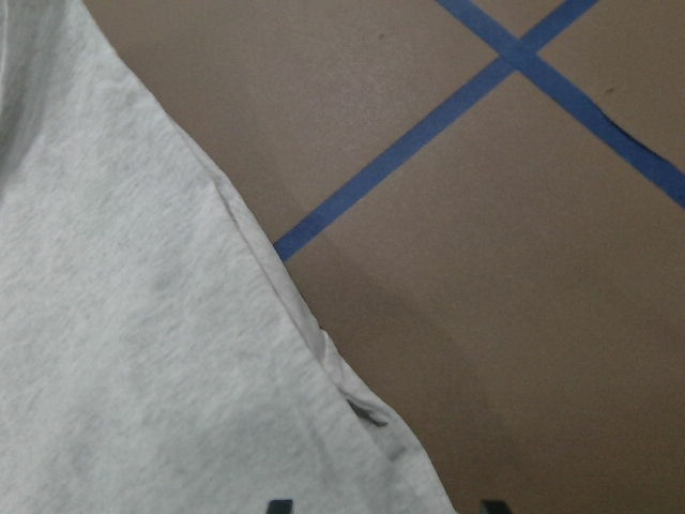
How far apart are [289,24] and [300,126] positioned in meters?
0.06

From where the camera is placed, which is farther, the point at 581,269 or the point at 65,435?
the point at 65,435

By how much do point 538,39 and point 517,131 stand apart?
4.4 centimetres

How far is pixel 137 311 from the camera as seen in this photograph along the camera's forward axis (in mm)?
202

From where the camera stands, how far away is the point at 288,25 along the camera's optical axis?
249 mm

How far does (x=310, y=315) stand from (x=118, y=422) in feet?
0.28

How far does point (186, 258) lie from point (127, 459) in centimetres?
8.0

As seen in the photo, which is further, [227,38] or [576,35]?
[227,38]

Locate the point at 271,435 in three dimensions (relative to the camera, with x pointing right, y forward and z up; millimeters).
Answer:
(-25, 173, -63)

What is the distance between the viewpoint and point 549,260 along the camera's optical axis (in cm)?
18.3

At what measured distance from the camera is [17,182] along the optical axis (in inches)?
9.63

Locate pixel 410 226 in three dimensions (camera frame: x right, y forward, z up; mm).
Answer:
(27, 202, 12)

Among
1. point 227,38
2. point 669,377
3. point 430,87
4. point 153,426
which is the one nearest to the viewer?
point 669,377

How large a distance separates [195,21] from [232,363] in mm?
191

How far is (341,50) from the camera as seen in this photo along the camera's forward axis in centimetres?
23.5

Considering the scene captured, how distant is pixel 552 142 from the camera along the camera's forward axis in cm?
19.5

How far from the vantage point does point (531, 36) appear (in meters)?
0.21

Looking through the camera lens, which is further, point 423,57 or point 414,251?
point 423,57

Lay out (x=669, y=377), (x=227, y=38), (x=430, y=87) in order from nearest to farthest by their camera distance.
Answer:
(x=669, y=377) < (x=430, y=87) < (x=227, y=38)

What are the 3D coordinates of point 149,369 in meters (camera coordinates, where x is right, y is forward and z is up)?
(-0.076, 0.194, -0.045)

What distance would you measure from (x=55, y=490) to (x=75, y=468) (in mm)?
14

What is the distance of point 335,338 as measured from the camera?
198 mm

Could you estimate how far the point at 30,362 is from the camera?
221 mm
